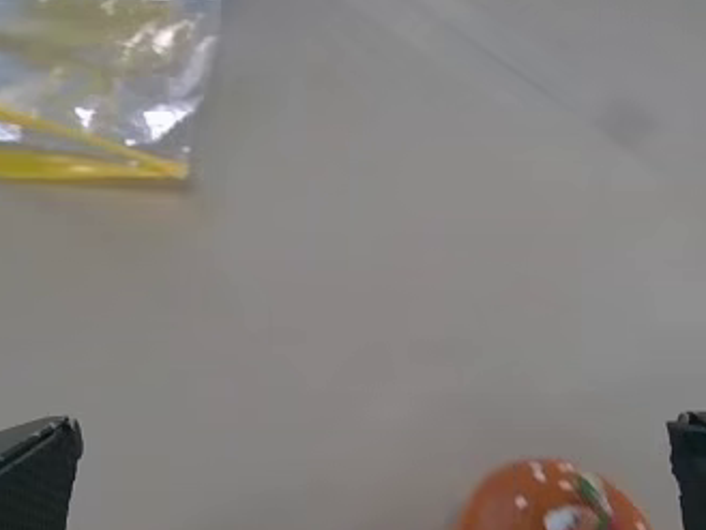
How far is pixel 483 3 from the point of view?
0.431 m

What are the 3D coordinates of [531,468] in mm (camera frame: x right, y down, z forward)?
(39, 45, 185)

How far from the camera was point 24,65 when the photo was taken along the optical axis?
30.2cm

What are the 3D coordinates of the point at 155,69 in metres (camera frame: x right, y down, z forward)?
(-0.073, -0.072, 0.317)

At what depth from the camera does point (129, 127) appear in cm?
28.9

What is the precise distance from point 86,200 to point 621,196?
7.63 inches

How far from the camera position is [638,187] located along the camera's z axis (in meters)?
0.334

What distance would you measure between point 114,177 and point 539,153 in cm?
16.3

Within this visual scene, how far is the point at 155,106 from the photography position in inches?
11.84

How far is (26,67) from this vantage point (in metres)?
0.301

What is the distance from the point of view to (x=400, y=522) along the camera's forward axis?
199 mm

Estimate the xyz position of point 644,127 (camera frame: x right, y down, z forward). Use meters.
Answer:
(0.122, -0.057, 0.370)

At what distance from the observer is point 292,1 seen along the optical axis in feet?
1.261

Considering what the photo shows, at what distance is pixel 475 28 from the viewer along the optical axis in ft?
1.332
